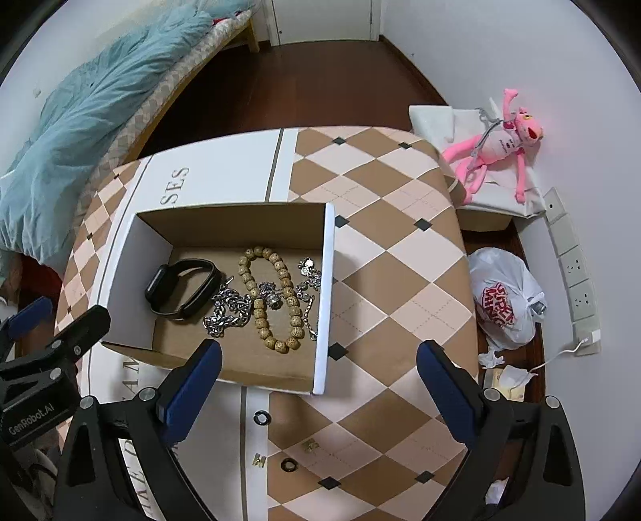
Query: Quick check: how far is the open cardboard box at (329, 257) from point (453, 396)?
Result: 100 millimetres
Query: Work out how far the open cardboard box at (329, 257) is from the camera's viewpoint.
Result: 144 millimetres
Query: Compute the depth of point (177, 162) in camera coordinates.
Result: 290 millimetres
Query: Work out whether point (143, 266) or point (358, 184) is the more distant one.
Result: Point (358, 184)
